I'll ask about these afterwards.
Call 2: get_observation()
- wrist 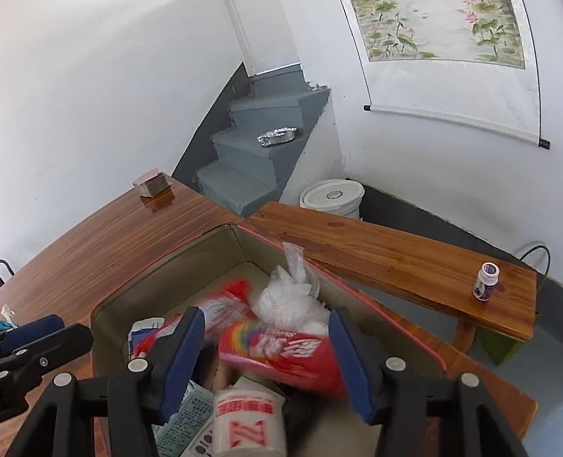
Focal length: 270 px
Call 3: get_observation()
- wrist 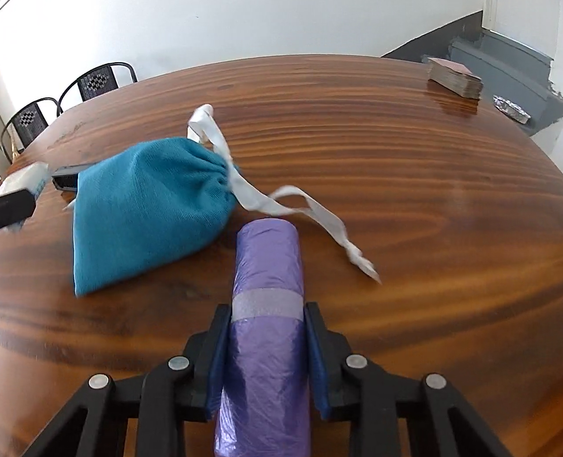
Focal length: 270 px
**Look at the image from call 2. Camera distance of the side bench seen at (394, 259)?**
about 2.2 ft

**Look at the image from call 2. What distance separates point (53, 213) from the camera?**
about 4.8 ft

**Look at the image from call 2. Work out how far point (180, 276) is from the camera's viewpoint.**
about 0.9 ft

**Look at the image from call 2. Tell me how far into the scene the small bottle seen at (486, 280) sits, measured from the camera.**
about 1.5 ft

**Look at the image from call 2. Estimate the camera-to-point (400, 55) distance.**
about 2.6 ft

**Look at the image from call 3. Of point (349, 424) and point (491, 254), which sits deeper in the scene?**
point (491, 254)

